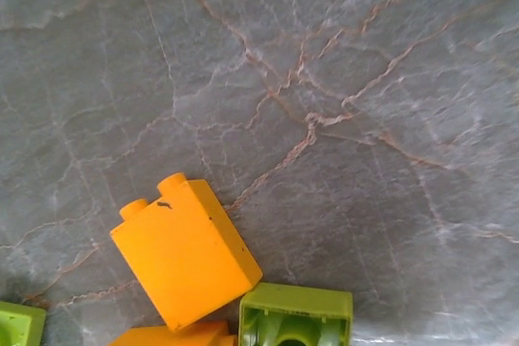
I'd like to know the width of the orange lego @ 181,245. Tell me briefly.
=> About 0.034 m, judging by the image.
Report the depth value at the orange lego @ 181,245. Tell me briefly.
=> Roughly 0.114 m from the viewpoint.
